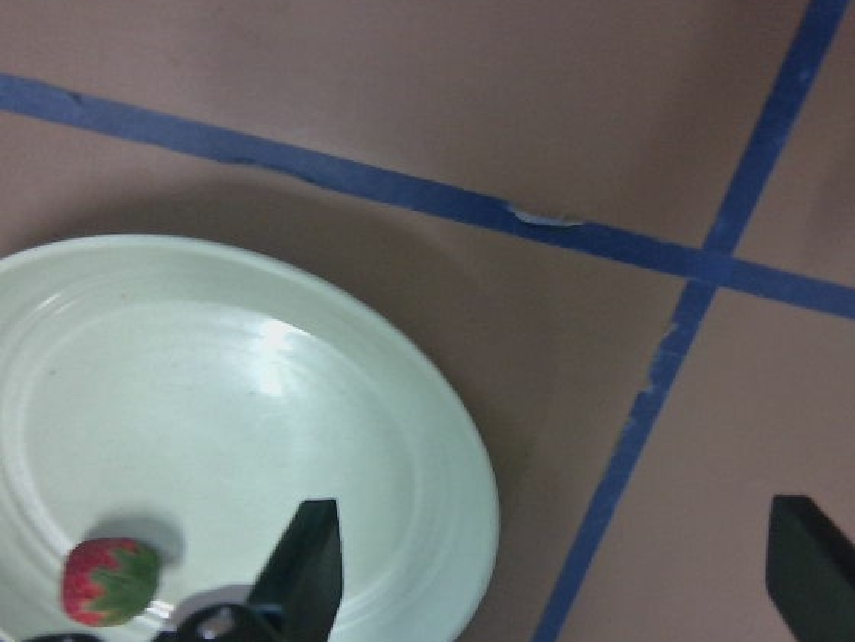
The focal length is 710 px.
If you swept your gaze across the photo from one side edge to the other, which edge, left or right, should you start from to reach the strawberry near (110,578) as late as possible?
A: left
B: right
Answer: B
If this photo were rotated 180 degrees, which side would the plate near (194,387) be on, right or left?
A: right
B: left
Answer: A
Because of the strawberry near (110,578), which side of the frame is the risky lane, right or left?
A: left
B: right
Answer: A
